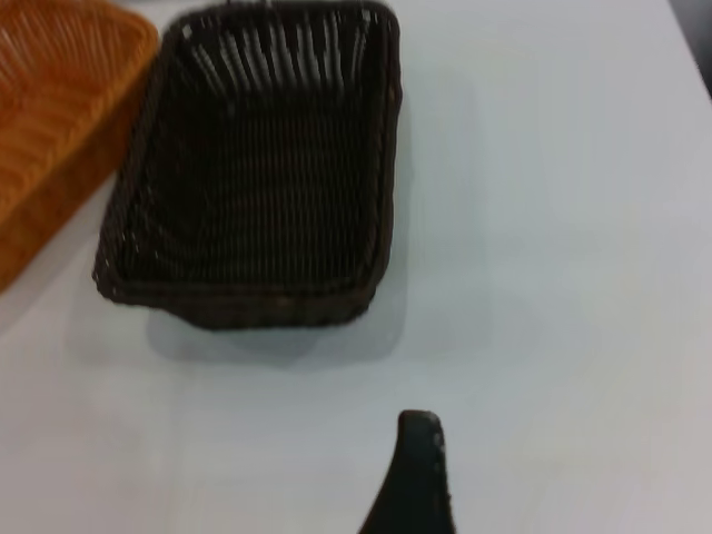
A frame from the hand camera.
1. The spot at (x=110, y=221) — depth in millimetres? Answer in JSON.
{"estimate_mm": 486}
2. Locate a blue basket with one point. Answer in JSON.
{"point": null}
3. What's the spatial distance between the black basket at pixel (x=257, y=168) and the spot at (x=264, y=289) in millimetres? Answer in JSON.
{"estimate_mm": 203}
